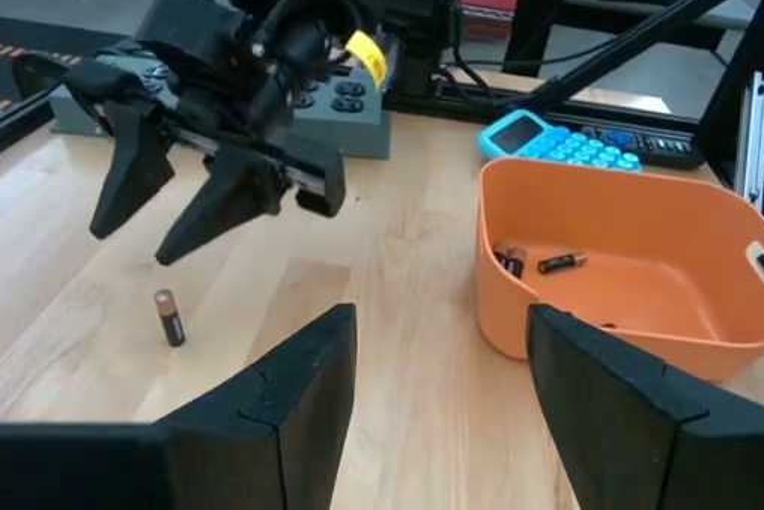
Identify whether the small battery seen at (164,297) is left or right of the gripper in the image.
Looks like left.

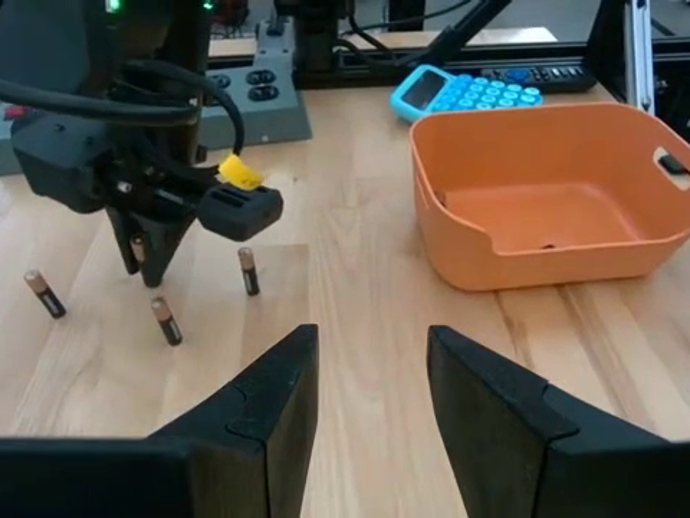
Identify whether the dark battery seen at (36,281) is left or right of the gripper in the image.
Looks like left.

